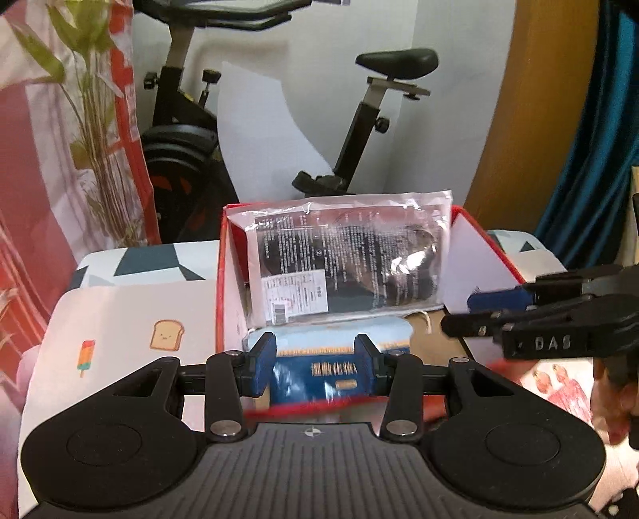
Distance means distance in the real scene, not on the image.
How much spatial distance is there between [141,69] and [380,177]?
1054 millimetres

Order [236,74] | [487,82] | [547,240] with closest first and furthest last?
[487,82], [236,74], [547,240]

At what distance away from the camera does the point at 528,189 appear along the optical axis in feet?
2.280

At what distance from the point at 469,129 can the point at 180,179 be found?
0.864m

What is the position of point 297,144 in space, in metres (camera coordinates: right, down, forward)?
(-0.053, -0.398, 0.903)

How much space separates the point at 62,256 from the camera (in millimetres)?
347

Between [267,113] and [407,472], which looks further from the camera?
[267,113]

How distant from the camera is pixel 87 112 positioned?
14.33 inches

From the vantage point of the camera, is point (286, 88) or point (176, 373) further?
point (286, 88)

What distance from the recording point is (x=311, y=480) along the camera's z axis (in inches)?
1.80

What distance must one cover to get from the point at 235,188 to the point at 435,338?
0.625 meters

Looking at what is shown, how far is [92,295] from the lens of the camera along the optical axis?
1.164 ft

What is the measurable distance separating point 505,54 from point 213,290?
840mm

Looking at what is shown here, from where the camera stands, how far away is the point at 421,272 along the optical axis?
35.2cm

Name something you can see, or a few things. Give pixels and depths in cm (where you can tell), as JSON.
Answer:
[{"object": "red box", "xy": [221, 288], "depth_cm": 22.7}, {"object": "blue curtain", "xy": [591, 160]}, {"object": "exercise bike", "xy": [360, 120], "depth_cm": 82.1}]

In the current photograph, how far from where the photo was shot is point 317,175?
88.9cm

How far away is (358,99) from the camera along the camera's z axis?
101.3cm

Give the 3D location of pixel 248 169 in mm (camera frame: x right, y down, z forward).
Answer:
(-179, -273, 783)
